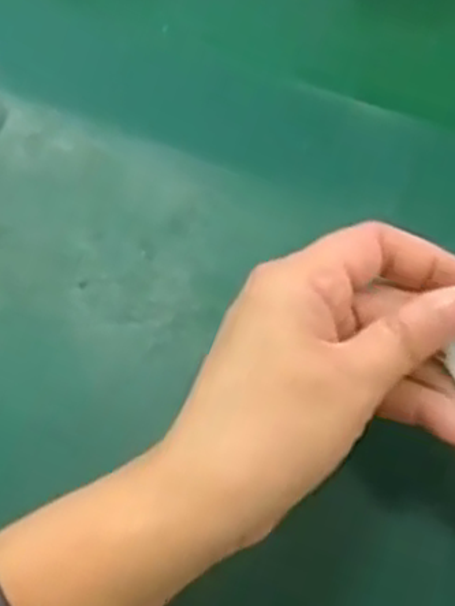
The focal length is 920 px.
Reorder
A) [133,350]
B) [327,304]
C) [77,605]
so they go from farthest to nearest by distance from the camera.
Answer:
[133,350] → [327,304] → [77,605]

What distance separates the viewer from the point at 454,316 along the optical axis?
287 millimetres

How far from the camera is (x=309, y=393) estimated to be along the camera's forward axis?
0.856ft

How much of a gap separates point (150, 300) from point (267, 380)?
0.111 metres

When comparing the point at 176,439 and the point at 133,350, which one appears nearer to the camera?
the point at 176,439

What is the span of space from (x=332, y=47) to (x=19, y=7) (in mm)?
137

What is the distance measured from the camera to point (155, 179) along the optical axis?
1.235 feet

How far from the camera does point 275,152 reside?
0.380m

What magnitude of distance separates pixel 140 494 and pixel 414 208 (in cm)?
17.8

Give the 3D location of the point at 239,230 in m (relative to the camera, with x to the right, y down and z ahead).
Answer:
(0.005, -0.029, 0.370)

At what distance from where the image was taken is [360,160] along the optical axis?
0.377 m

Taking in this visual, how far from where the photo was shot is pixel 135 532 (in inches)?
10.02

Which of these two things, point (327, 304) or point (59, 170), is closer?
point (327, 304)

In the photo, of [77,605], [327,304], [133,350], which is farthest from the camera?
[133,350]

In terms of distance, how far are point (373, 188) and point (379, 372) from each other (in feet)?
0.402

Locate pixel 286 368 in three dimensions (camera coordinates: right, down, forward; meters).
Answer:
(0.017, 0.019, 0.264)

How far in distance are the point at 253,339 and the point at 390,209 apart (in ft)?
0.420

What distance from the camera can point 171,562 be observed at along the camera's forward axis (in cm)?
25.9

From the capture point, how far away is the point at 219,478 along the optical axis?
25.6 cm

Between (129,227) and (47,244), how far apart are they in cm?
3.3

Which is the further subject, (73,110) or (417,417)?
(73,110)

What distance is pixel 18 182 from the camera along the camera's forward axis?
374mm

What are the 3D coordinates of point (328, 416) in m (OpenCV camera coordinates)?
(0.029, 0.033, 0.262)
